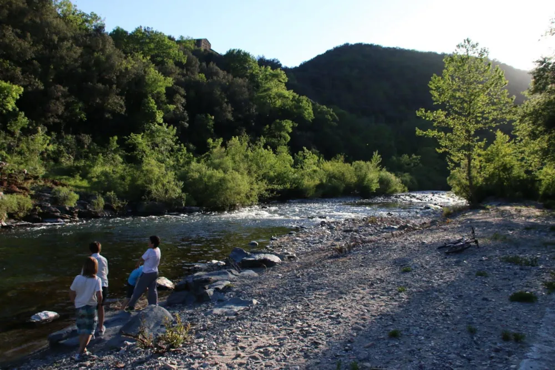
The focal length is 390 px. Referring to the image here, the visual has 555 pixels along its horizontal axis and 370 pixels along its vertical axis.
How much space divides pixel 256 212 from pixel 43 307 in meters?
23.2

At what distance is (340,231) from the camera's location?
878 inches

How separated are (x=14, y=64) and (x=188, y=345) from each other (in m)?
45.6

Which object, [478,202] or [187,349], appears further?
[478,202]

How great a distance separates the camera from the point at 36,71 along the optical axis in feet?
141

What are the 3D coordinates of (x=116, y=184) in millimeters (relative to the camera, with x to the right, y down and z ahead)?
(-13613, -47, 32750)

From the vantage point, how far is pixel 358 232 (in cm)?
2131

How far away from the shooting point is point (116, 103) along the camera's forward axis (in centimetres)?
5175

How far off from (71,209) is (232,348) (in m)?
24.9

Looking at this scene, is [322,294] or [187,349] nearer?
[187,349]

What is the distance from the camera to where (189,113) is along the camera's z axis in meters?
66.1

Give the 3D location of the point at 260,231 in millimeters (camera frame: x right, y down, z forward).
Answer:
(-1013, 2789, 23125)

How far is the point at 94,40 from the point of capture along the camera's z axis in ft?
168

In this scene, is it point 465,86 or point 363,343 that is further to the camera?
point 465,86

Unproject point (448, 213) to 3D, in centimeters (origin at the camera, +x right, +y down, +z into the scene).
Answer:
(1153, 191, 2611)

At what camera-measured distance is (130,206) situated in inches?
1267

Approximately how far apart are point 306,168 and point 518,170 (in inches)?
1102

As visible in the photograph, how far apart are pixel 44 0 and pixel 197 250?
4554 cm

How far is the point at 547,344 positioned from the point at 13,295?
1282cm

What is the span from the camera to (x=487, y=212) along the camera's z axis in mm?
23047

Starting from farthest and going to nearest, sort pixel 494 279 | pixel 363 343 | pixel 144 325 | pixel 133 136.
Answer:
pixel 133 136, pixel 494 279, pixel 144 325, pixel 363 343

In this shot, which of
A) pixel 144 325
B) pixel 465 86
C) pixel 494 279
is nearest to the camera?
pixel 144 325

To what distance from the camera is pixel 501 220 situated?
18719 millimetres
